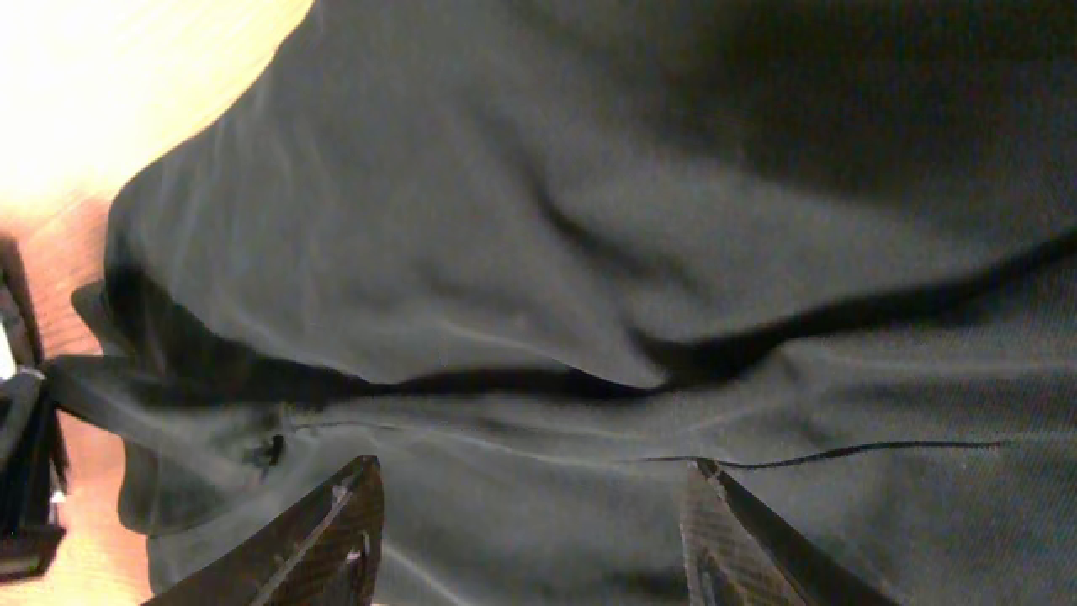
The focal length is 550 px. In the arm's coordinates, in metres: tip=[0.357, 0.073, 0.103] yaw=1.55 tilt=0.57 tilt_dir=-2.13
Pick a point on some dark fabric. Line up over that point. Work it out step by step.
Dark fabric: pixel (636, 234)
Spot straight below the gripper: (680, 367)
Offset right in the image ≈ -0.016 m
Offset up in the image ≈ 0.044 m
Image right, in the arm's axes = (cos(yaw), sin(yaw)) = (cos(1.55), sin(1.55)) = (0.021, 1.000)
Image up, in the arm's axes = (-sin(yaw), cos(yaw)) = (-1.000, 0.021)
Move = offset right × image right + offset up × image up = -0.016 × (0.021, 1.000) + 0.044 × (-1.000, 0.021) = (-0.044, -0.015) m
Target = tip + move = (0.357, 0.073) + (-0.044, -0.015) = (0.313, 0.058) m
Distance to move = √((-0.044)² + (-0.015)²) = 0.046 m
Lined up to begin with (within 0.02 m)? 0.046 ≥ 0.02, so no
